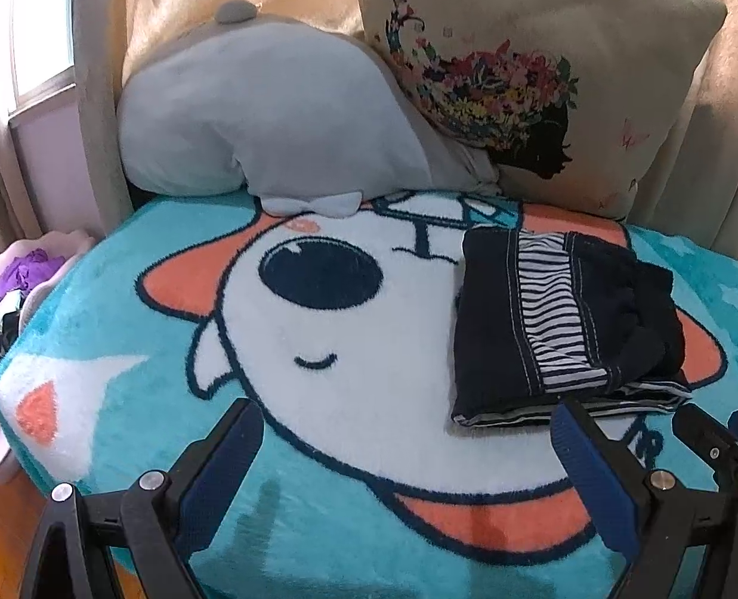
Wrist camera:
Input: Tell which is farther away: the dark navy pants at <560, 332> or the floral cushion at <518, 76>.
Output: floral cushion
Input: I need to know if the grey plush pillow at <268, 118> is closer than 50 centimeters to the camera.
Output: Yes
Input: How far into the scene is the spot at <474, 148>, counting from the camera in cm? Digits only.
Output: 36.9
